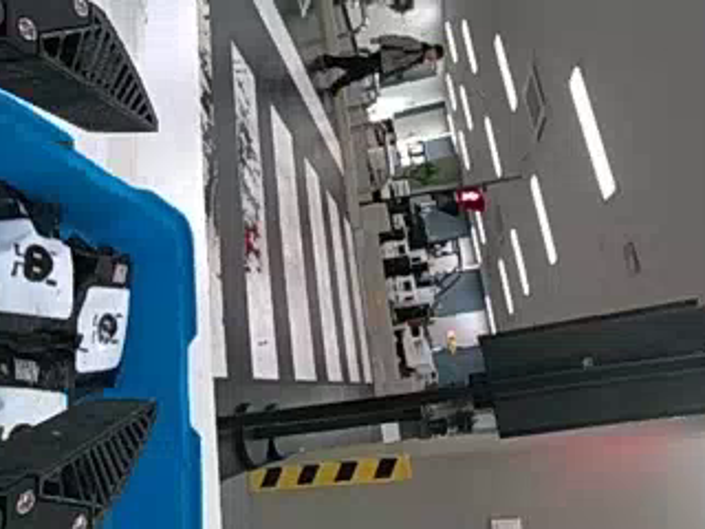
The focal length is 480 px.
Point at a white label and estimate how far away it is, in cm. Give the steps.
Position in the image: (27, 283)
Edges: (23, 314), (33, 229)
Span in pixels = sqrt((33 - 23)^2 + (314 - 229)^2) = 86 px
Physical span: about 5.7 cm
Depth = focal length * physical span / span in pixels = 480 * 5.7 / 86 = 31.8 cm
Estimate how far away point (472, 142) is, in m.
7.059
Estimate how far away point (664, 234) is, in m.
3.403
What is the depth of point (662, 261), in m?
3.494
